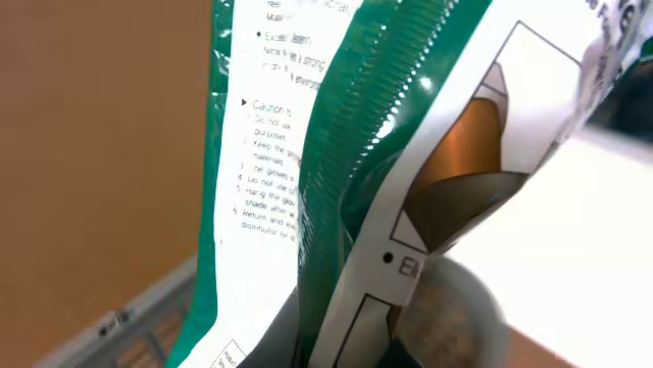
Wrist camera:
What's the camera's distance to pixel [411, 342]?
Estimated at 17.4 inches.
Checking: how far is pixel [103, 327] from my camera right now?
Roughly 11.5 inches.
From this vantage point, how far off is pixel [560, 173]?
I'd say 18.3 inches.
how far pixel [411, 342] from pixel [471, 315]
It's about 5.0 inches.
Give me the range from the camera to pixel [151, 208].
Roughly 12.8 inches.
Depth of pixel [471, 315] from the viewer?
The camera is 13.6 inches from pixel [471, 315].
Work out how much farther pixel [579, 246] lies from the camera than pixel [109, 150] does.
I'd say 8.1 inches.
